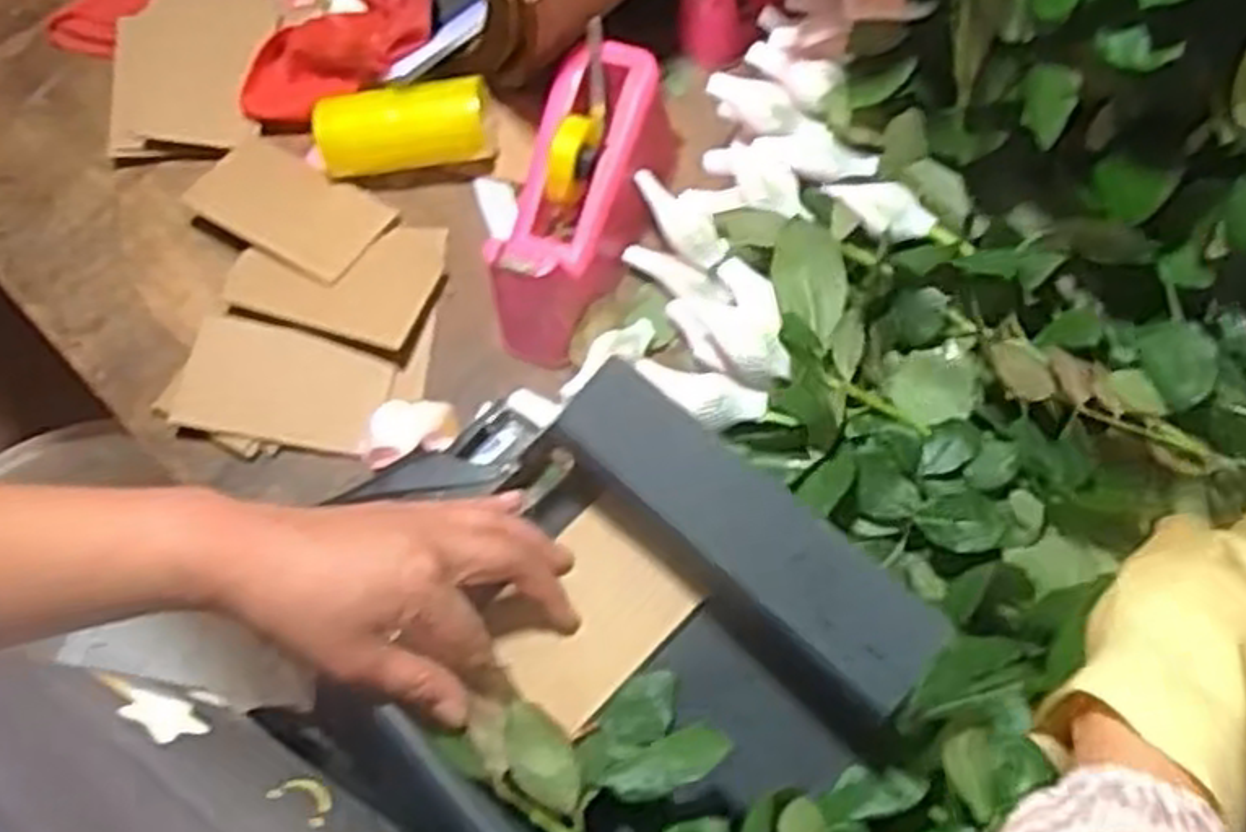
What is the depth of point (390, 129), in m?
0.82
